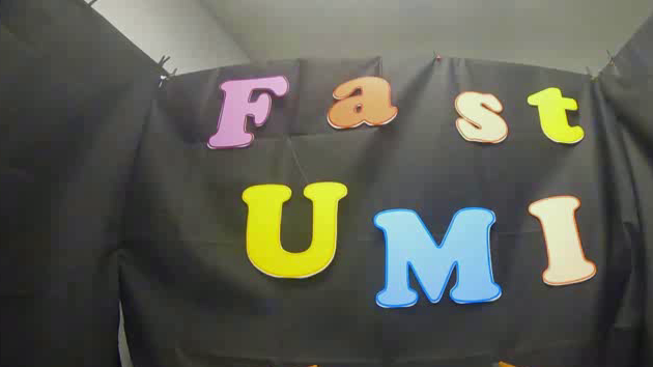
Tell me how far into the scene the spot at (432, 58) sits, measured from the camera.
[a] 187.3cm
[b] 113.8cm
b
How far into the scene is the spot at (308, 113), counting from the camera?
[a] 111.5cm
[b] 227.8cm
a
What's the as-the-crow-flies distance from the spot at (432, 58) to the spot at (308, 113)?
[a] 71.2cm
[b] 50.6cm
b
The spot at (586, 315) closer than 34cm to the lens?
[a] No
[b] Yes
a
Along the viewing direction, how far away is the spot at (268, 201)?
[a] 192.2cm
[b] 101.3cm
b
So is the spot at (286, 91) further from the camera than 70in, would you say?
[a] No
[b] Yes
a
